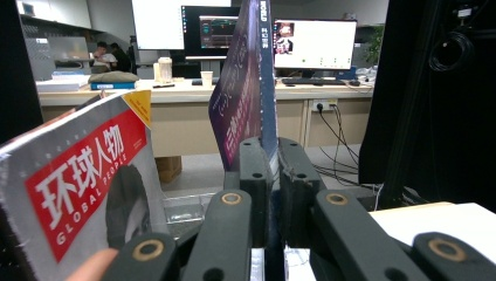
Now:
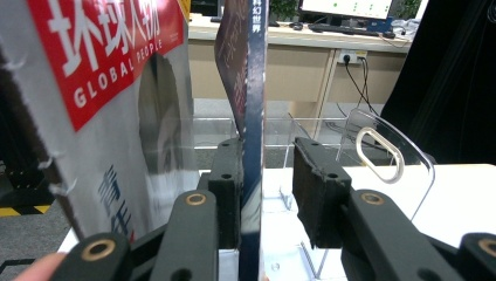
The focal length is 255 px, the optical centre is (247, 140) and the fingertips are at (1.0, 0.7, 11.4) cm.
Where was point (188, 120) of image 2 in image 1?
[158, 200]
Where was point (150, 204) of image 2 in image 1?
out of view
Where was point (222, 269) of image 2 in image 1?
out of view
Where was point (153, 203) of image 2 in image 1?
out of view
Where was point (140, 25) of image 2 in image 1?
[106, 154]
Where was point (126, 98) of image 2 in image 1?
[95, 218]
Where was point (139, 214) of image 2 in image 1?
out of view
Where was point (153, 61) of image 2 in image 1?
[119, 174]
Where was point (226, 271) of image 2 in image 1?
out of view
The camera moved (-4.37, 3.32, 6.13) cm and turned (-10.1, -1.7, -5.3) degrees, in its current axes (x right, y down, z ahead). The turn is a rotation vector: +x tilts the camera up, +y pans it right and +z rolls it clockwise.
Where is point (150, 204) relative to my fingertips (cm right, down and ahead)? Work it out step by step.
Same point in image 1: out of view, so can't triangulate
Depth by eye ≈ 15.2 cm
Right of the camera = (x − centre x) × depth / focal length = (150 − 247) × 15.2 / 255 = -5.8 cm
Down from the camera = (y − centre y) × depth / focal length = (204 − 140) × 15.2 / 255 = 3.8 cm
From the fingertips = (right, down, depth) − fingertips = (-5.8, 3.8, 15.2) − (1.0, 0.7, 11.4) = (-6.8, 3.1, 3.8) cm
Between the fingers? no
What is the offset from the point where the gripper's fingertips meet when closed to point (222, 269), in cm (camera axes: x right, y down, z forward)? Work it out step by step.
Same point in image 1: out of view, so can't triangulate
Depth by eye ≈ 26.4 cm
Right of the camera = (x − centre x) × depth / focal length = (222 − 247) × 26.4 / 255 = -2.6 cm
Down from the camera = (y − centre y) × depth / focal length = (269 − 140) × 26.4 / 255 = 13.4 cm
From the fingertips = (right, down, depth) − fingertips = (-2.6, 13.4, 26.4) − (1.0, 0.7, 11.4) = (-3.6, 12.7, 15.0) cm
Between the fingers? no
